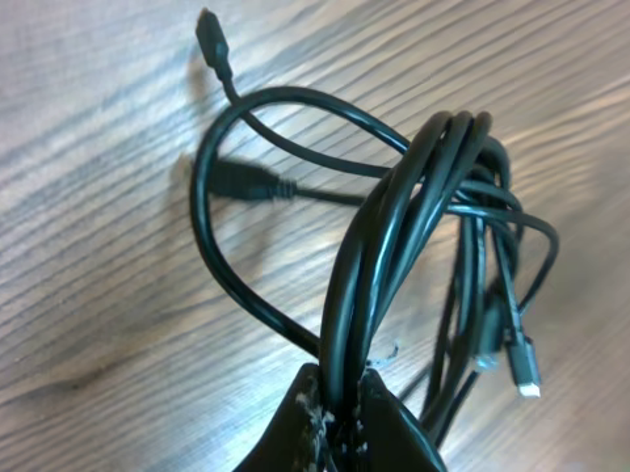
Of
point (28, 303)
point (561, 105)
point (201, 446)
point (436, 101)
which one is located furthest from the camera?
point (561, 105)

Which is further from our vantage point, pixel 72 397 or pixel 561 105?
pixel 561 105

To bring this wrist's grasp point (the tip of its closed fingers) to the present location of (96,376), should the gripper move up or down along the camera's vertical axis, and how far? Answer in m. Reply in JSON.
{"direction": "down", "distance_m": 0.037}

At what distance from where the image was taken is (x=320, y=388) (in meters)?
0.086

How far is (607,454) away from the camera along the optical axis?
0.325 meters

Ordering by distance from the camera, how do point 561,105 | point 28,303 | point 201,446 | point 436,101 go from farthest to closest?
point 561,105, point 436,101, point 201,446, point 28,303

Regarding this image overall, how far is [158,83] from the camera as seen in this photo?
0.222 meters

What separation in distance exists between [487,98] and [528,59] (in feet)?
0.147

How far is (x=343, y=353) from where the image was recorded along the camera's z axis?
0.287 ft

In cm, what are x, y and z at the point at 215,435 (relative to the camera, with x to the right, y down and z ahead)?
(-5.5, 11.2, 24.1)

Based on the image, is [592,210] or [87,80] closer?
[87,80]

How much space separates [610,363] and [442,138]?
32.5 centimetres

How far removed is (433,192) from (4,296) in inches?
8.30

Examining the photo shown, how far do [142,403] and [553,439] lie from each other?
0.291 m

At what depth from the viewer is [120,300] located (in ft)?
0.735

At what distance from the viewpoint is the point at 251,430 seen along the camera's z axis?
9.70 inches

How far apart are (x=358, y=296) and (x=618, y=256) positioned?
32.3 cm

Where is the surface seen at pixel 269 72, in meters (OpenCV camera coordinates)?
(-0.024, -0.090, 0.237)

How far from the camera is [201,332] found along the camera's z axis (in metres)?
0.236

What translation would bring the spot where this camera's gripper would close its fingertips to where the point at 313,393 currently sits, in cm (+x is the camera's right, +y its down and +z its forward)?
(-0.7, -0.5, -1.6)

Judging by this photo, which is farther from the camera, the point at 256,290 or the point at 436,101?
the point at 436,101

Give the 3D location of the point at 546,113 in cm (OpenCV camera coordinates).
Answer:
(16.4, -8.7, 28.9)

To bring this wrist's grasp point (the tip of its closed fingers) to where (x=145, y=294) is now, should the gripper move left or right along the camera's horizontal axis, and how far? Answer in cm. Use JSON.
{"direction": "left", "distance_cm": 9.4}

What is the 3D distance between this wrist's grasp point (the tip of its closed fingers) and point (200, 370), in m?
0.162

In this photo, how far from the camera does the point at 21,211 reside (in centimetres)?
21.0

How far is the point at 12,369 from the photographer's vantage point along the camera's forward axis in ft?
0.700

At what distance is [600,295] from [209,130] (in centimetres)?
30.7
